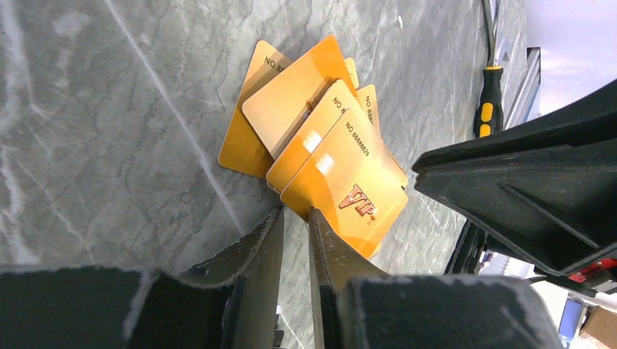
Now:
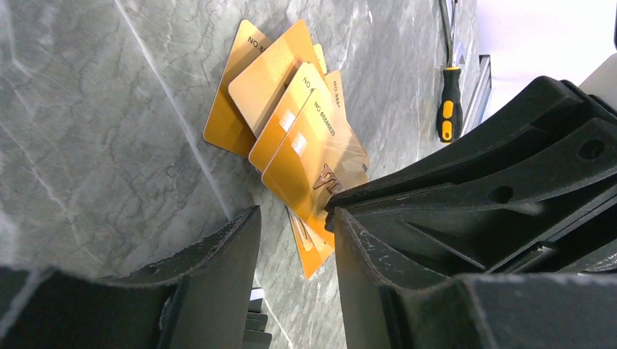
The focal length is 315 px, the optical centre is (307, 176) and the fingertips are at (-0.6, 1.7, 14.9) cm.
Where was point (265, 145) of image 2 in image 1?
[285, 166]
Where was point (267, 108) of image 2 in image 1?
[289, 130]
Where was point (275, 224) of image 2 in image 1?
[292, 241]
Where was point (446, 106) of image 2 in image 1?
[485, 109]
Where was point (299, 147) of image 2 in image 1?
[325, 168]
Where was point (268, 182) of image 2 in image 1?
[287, 201]
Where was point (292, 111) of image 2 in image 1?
[318, 132]
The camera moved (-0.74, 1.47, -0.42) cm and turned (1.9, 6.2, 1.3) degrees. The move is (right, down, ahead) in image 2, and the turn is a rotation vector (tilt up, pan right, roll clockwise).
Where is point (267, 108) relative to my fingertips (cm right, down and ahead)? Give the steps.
In image 1: (289, 130)
Lens distortion: small
Corrected for the turn = (289, 130) rotated by (-1.9, -6.2, -1.3) degrees = (254, 141)
Shift in y = 141 - 108 = 33 px
Pixels from centre = 141 - 176 = -35 px
Depth = (focal length * move down - pixels from centre * move ahead) / shift = (315 * 1.47 - (-35) * (-0.42)) / 33 = (463.05 - 14.7) / 33 = 448.35 / 33 = 13.6 cm
Right of the camera = (x - centre x) * depth / focal length = (267 - 307) * 13.6 / 315 = -1.7 cm
Down from the camera = (y - centre y) * depth / focal length = (108 - 176) * 13.6 / 315 = -2.9 cm
Offset = (right, down, depth) - fingertips = (-1.7, -2.9, 13.6) - (-0.6, 1.7, 14.9) = (-1.1, -4.6, -1.3) cm
Between the fingers? no
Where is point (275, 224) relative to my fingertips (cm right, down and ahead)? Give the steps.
In image 1: (292, 241)
Lens distortion: small
Corrected for the turn = (292, 241) rotated by (-1.9, -6.2, -1.3) degrees = (259, 253)
Shift in y = 253 - 224 = 29 px
Pixels from centre = 253 - 176 = 77 px
Depth = (focal length * move down - pixels from centre * move ahead) / shift = (315 * 1.47 - 77 * (-0.42)) / 29 = (463.05 - (-32.34)) / 29 = 495.39 / 29 = 17.1 cm
Right of the camera = (x - centre x) * depth / focal length = (275 - 307) * 17.1 / 315 = -1.7 cm
Down from the camera = (y - centre y) * depth / focal length = (224 - 176) * 17.1 / 315 = 2.6 cm
Offset = (right, down, depth) - fingertips = (-1.7, 2.6, 17.1) - (-0.6, 1.7, 14.9) = (-1.1, 0.9, 2.2) cm
Between the fingers? no
